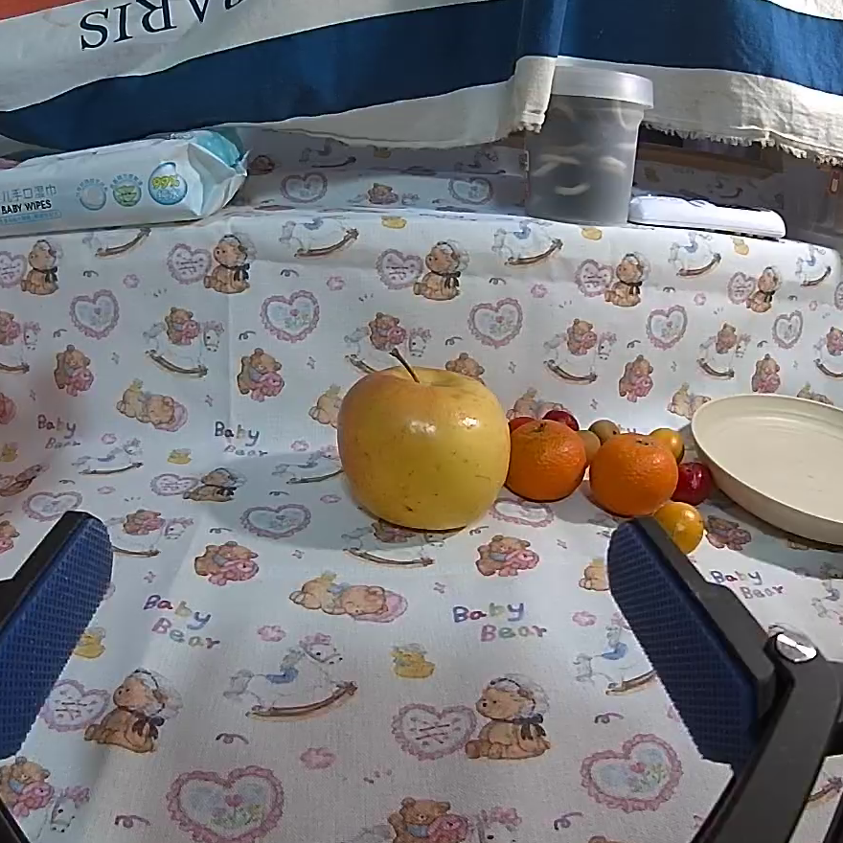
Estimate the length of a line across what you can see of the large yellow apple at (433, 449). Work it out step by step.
Actual size ~ 8.4 cm
Opposite edges: (338, 438), (507, 458)
Apparent size = sqrt((507 - 338)**2 + (458 - 438)**2) = 170 px
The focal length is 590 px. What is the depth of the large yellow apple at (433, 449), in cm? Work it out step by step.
Depth = focal length * actual size / apparent size = 590 * 8.4 / 170 = 29.2 cm
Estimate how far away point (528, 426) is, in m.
0.33
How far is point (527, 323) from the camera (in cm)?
37.6
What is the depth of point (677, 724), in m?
0.16
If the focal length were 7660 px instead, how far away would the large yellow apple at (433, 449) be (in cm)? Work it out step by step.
Depth = focal length * actual size / apparent size = 7660 * 8.4 / 170 = 378.5 cm
